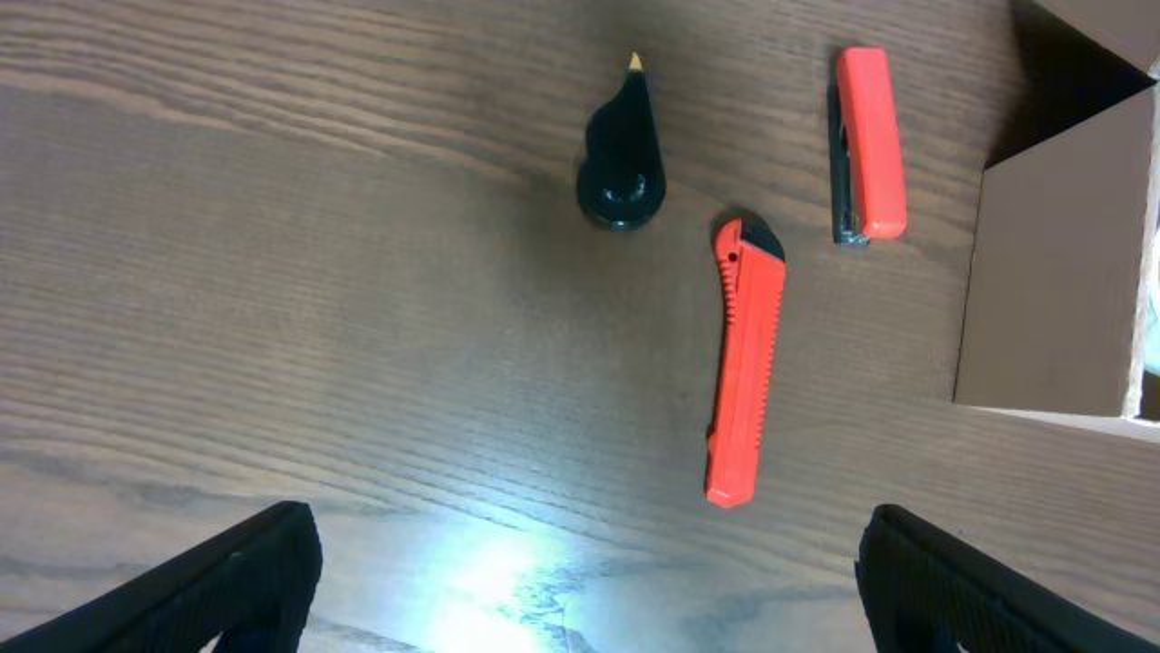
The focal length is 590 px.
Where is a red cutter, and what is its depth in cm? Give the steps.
Pixel: (747, 247)
Edges: (742, 503), (751, 219)
Size in pixels = √((751 - 742)² + (503 - 219)²) = 284 px
Actual size ≈ 14.8 cm
Depth = focal length · actual size / size in pixels = 590 · 14.8 / 284 = 30.7 cm
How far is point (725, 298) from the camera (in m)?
0.319
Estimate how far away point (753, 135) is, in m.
0.328
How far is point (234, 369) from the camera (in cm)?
30.8
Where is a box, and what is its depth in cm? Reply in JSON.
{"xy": [1070, 200], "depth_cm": 26.3}
